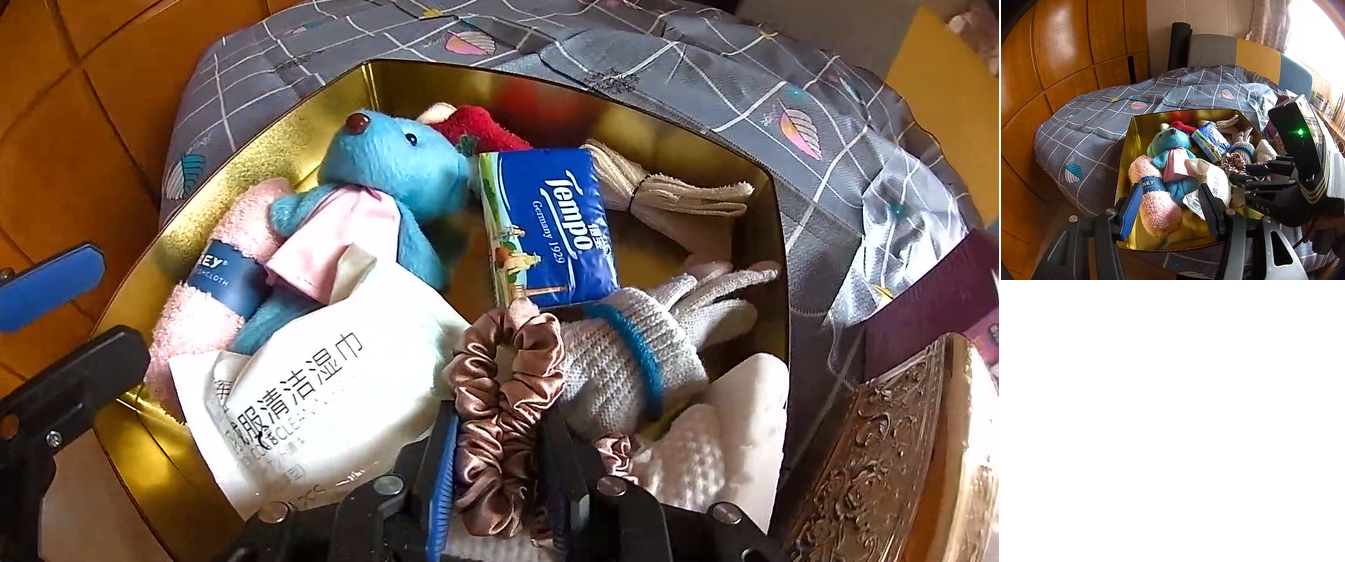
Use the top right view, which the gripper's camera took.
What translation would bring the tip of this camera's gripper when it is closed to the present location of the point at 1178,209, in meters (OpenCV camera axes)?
(0.012, 0.042, 0.029)

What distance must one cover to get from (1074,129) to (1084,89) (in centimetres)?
47.0

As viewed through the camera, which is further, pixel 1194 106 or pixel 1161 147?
pixel 1194 106

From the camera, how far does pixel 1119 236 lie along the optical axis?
0.060m

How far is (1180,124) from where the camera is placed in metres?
0.284

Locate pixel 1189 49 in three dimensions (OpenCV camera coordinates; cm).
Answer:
(15.3, -81.9, 83.5)

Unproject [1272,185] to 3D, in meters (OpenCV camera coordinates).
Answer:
(0.114, 0.038, 0.110)

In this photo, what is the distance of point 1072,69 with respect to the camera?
50.1cm

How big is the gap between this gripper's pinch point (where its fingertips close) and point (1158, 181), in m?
0.061

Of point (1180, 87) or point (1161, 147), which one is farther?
point (1180, 87)

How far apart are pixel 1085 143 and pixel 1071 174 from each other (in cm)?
10.2

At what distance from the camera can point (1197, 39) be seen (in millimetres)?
766

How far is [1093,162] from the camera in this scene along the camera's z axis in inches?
10.53

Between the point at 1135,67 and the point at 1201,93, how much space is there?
889 millimetres

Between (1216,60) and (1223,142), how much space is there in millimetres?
900

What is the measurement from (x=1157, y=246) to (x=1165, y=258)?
26 mm

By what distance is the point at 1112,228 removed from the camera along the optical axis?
6.3 cm

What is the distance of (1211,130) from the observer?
0.258 metres

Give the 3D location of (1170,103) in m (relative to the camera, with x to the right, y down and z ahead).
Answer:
(0.001, -0.160, 0.438)

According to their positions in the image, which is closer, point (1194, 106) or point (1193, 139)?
point (1193, 139)

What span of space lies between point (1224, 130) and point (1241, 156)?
12.2 centimetres

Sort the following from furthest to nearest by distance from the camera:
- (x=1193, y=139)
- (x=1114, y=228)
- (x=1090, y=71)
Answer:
(x=1090, y=71) → (x=1193, y=139) → (x=1114, y=228)

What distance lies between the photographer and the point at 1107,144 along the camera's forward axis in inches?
12.17

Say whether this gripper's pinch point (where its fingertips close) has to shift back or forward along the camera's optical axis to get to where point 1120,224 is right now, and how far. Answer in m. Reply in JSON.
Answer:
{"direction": "back", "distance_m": 0.064}

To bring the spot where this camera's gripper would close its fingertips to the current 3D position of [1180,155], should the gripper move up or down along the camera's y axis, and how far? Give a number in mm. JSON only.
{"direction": "up", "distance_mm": 27}

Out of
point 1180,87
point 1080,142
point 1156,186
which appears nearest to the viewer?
point 1156,186

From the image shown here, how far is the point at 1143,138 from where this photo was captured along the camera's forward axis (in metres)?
0.321
